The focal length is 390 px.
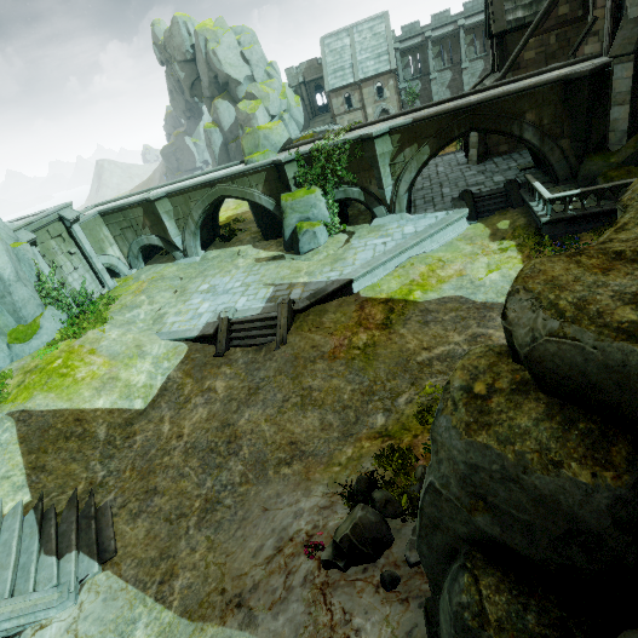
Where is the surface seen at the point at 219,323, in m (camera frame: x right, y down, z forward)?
(-4.61, 0.18, 17.67)

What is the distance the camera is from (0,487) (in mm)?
12167

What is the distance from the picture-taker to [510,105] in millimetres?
18511

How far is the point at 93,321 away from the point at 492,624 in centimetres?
2074

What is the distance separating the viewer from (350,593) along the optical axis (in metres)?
6.91

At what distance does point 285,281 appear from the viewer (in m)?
19.6

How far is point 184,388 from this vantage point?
15.6 metres

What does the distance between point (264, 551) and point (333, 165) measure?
61.4 feet

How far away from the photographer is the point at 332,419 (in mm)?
13160

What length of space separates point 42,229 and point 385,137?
67.0ft

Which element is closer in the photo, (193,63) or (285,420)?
(285,420)

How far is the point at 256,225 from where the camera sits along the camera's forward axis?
97.5 feet

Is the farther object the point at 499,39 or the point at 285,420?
the point at 499,39

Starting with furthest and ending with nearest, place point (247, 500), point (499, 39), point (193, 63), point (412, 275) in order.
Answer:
point (193, 63)
point (499, 39)
point (412, 275)
point (247, 500)

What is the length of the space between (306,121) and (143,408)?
4777 cm

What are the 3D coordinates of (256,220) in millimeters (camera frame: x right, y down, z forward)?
(-4714, -7337, 28196)

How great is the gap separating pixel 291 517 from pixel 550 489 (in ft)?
26.4

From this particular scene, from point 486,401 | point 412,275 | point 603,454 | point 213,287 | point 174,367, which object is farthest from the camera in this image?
point 213,287

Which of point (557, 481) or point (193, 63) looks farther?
point (193, 63)

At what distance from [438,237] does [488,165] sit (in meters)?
9.66

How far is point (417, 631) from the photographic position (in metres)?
5.59

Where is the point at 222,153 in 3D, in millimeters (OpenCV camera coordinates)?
(-13875, -23755, 53505)

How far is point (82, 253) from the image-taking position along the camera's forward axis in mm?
24260
